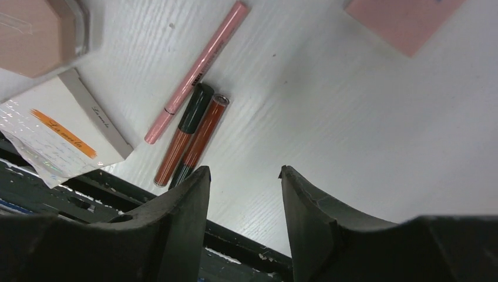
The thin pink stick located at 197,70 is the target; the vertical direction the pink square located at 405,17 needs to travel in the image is down.
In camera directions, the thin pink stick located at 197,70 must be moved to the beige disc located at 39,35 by 9 cm to the left, 1 cm up and 3 cm back.
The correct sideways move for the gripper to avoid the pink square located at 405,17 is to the left.
